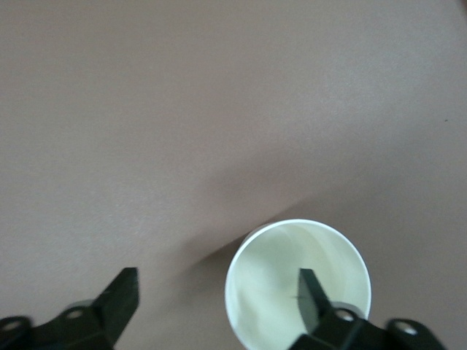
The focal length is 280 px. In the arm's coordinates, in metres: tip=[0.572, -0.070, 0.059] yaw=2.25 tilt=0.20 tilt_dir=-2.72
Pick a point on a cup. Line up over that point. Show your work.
Cup: at (277, 292)
Going straight down, the gripper lands at: (219, 263)
Error right in the image ~ 0.046 m
Error up in the image ~ -0.023 m
Image right, in the arm's axes = (cos(yaw), sin(yaw)) = (cos(2.25), sin(2.25)) = (-0.628, 0.778)
Image up, in the arm's axes = (-sin(yaw), cos(yaw)) = (-0.778, -0.628)
Move = error right * image right + error up * image up = 0.046 * (-0.628, 0.778) + (-0.023) * (-0.778, -0.628) = (-0.011, 0.050) m
Goal = tip + move = (0.572, -0.070) + (-0.011, 0.050) = (0.561, -0.020) m
Length of the move = sqrt((-0.011)**2 + 0.050**2) = 0.051 m
Lined up already (within 0.02 m)? 0.051 >= 0.02, so no
